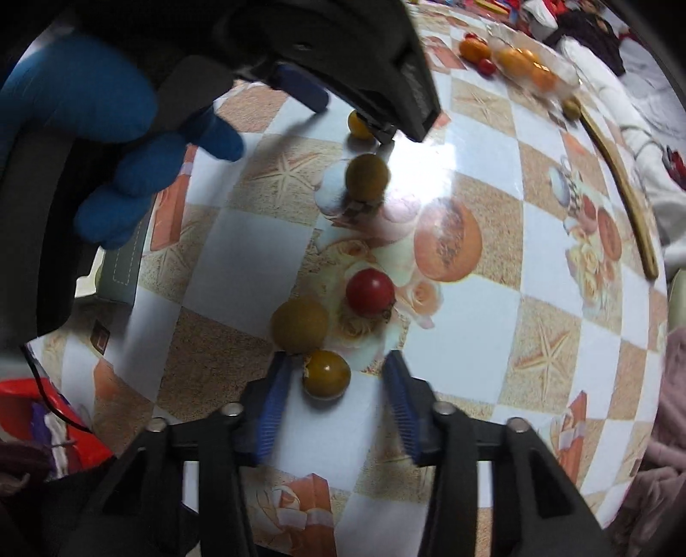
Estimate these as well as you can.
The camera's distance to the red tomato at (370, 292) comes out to 114 millimetres.
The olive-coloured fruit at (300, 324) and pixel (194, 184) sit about 134 millimetres from each other.
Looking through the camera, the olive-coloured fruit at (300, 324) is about 109 millimetres away.
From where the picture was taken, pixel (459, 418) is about 71 millimetres away.
